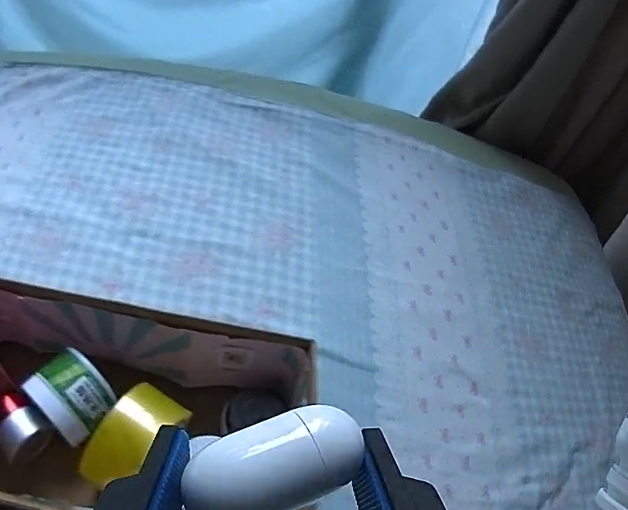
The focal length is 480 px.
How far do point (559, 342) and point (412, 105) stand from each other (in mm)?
654

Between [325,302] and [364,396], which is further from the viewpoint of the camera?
[325,302]

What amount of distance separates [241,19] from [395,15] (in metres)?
0.31

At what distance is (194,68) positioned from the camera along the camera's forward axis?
73.7cm

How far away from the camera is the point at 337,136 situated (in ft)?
2.30

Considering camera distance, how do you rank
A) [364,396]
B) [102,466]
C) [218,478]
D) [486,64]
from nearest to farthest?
[218,478] < [102,466] < [364,396] < [486,64]

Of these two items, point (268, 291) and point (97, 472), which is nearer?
point (97, 472)

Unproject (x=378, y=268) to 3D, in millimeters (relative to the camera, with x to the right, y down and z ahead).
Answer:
(76, 15, 566)

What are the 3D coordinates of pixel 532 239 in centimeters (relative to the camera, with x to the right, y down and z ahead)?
(34.1, -3.2, 69.4)

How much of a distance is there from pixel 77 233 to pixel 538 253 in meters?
0.63

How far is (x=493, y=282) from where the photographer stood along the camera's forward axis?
0.61 metres

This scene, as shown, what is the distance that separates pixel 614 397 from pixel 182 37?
1001 millimetres

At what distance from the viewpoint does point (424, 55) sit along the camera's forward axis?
3.106ft

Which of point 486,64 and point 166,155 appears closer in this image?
point 166,155

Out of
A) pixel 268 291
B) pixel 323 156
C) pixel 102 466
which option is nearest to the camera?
pixel 102 466

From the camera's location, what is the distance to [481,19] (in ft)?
2.85

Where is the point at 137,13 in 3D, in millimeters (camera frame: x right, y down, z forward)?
(-344, -508, 850)

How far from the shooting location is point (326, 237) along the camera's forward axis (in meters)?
0.57

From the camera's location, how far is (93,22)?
85.1cm

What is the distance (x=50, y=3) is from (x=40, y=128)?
47.3cm

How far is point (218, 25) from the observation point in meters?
0.89

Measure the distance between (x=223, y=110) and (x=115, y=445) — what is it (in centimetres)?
51.5

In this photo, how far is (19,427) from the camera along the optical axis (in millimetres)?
295
